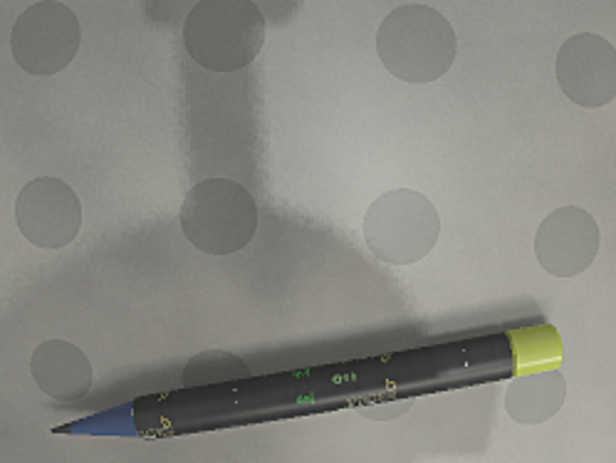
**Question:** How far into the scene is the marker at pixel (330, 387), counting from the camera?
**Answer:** About 14.7 cm.

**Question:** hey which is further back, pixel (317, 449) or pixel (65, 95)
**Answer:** Pixel (317, 449) is deeper.

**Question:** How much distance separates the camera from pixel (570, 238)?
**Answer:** It's roughly 15.1 cm from the lens.

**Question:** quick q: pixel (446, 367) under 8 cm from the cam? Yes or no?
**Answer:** No

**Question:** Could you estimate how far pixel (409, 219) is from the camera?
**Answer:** Estimated at 15.0 cm.

